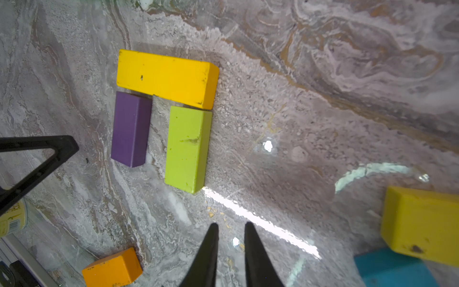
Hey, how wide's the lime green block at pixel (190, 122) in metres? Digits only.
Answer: 0.033
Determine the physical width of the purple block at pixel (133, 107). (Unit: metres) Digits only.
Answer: 0.032
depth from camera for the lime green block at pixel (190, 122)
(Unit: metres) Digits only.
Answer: 0.119
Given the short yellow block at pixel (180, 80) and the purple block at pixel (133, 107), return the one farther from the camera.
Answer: purple block
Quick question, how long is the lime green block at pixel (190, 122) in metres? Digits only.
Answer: 0.059
